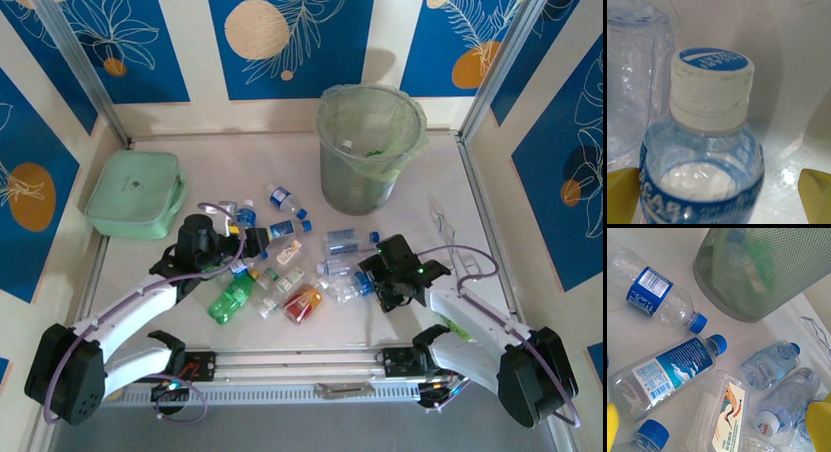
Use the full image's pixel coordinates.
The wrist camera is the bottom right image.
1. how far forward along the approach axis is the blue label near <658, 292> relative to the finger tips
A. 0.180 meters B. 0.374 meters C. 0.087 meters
A
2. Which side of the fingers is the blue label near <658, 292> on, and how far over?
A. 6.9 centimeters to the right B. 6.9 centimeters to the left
B
